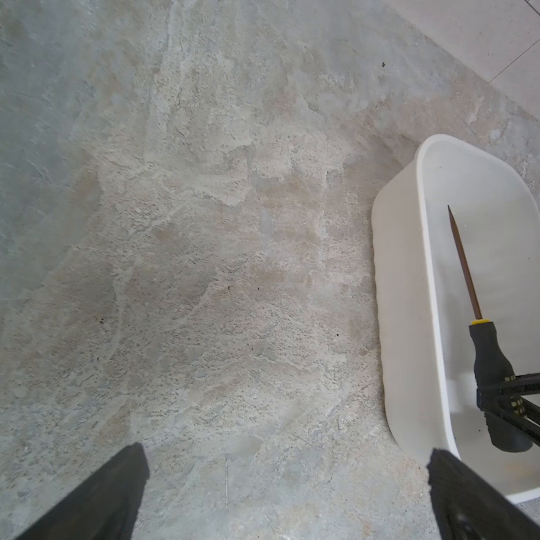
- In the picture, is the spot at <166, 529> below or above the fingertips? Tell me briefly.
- In the picture, the spot at <166, 529> is below the fingertips.
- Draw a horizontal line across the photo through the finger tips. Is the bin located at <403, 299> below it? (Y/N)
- N.
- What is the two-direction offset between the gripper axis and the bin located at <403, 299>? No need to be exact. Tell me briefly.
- Move the gripper 8 cm right and 3 cm down.
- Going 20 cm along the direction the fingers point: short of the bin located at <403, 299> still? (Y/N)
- N
